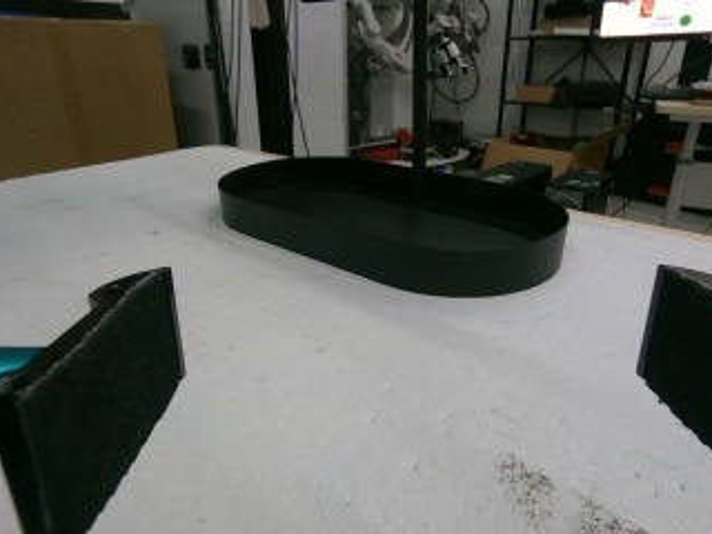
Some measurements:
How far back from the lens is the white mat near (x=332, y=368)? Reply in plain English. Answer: The white mat near (x=332, y=368) lies at roughly 21.8 cm from the camera.
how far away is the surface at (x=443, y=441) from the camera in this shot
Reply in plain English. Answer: From where the picture was taken, the surface at (x=443, y=441) is about 17.6 cm away.
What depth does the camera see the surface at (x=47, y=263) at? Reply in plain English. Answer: From the viewpoint of this photo, the surface at (x=47, y=263) is 33.0 cm away.
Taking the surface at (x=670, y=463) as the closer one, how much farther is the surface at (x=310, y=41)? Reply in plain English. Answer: In this image, the surface at (x=310, y=41) is behind the surface at (x=670, y=463) by roughly 170.7 cm.
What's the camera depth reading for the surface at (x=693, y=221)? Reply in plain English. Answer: Along the camera's viewing axis, the surface at (x=693, y=221) is 175.5 cm out.
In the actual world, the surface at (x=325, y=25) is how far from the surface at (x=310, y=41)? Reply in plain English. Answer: As the crow flies, the surface at (x=325, y=25) to the surface at (x=310, y=41) is 9.3 cm.
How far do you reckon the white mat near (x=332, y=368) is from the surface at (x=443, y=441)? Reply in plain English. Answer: Taking depth into account, the white mat near (x=332, y=368) and the surface at (x=443, y=441) are 6.2 cm apart.
